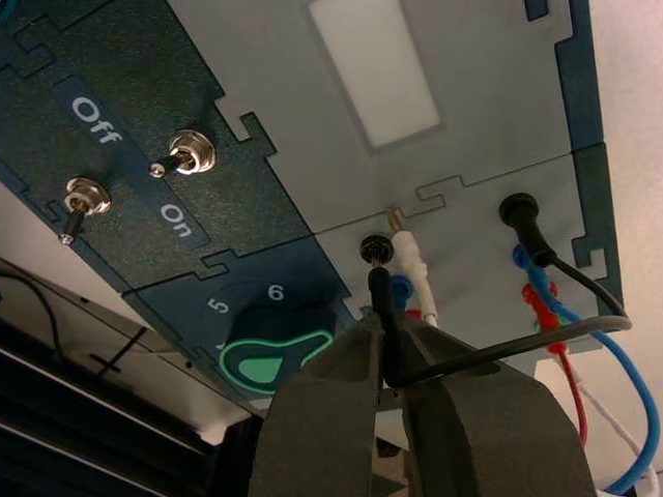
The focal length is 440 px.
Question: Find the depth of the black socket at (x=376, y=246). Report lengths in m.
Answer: 0.175

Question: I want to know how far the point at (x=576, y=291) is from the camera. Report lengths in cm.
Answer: 17.8

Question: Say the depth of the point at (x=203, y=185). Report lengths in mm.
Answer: 170

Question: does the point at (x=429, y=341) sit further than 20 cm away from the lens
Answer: No

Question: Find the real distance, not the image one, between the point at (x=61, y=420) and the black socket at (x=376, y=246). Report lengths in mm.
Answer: 379

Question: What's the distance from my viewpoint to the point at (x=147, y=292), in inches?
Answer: 8.5

